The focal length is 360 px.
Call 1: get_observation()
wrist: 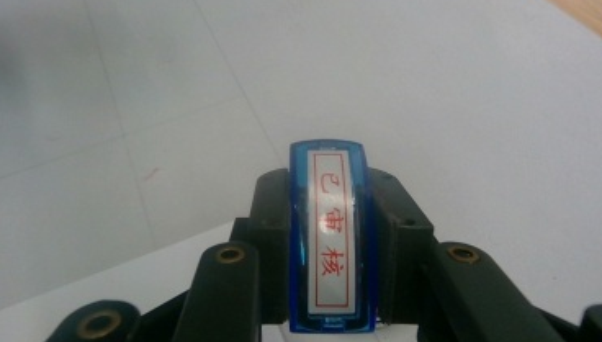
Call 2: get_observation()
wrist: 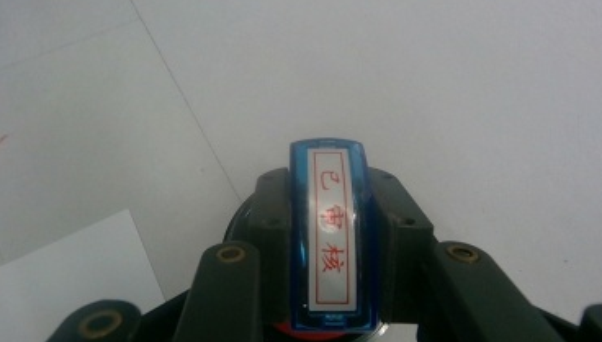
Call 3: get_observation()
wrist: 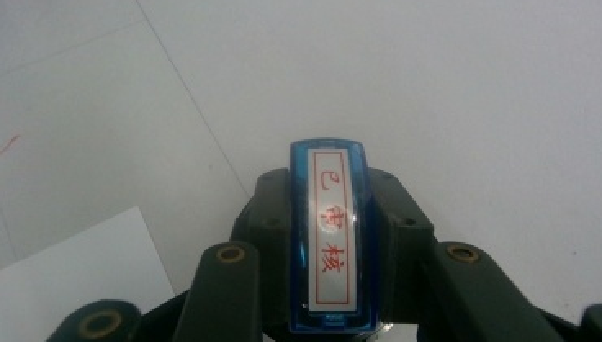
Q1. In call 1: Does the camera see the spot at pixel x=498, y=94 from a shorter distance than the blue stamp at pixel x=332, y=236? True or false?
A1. false

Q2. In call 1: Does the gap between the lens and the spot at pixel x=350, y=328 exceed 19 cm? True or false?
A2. false

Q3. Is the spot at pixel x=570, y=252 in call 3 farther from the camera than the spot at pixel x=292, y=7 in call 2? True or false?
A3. false

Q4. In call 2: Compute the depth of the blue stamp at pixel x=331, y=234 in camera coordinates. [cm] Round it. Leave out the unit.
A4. 8

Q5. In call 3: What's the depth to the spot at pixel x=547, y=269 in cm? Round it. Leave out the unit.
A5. 15

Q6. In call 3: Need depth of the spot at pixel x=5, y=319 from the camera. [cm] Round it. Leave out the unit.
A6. 13

